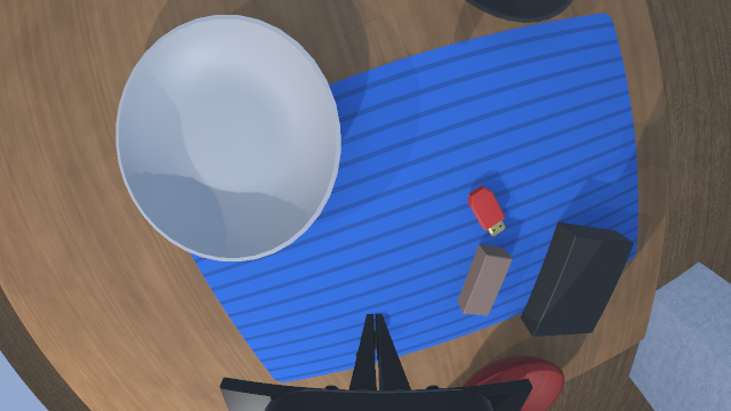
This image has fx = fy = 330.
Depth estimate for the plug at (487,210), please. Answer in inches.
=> 9.4
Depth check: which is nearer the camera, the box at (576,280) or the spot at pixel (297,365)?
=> box at (576,280)
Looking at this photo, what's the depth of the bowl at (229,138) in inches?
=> 8.8
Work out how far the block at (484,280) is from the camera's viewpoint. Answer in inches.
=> 9.8
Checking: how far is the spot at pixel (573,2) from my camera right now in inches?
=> 7.6
